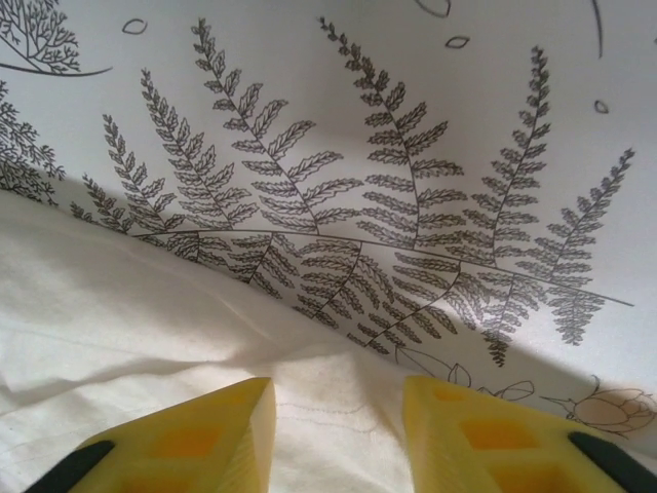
### Looking at this photo, would you say the spot at (600, 174) is nearer to the camera than the spot at (481, 343)? (yes/no)
yes

### Is the spot at (386, 175) more than 59mm from where the picture was taken? (yes/no)
yes

### How far is the spot at (547, 407) from where the picture was taken? (in mm)
approx. 112mm

### Give me the range from the camera to the spot at (531, 372). (in mm)
approx. 108mm

### How far does the spot at (566, 225) lie from the point of view of this shot? (in mm)
approx. 89mm

### From where this photo was taken, how far away is the spot at (384, 110)? (in mm)
approx. 88mm

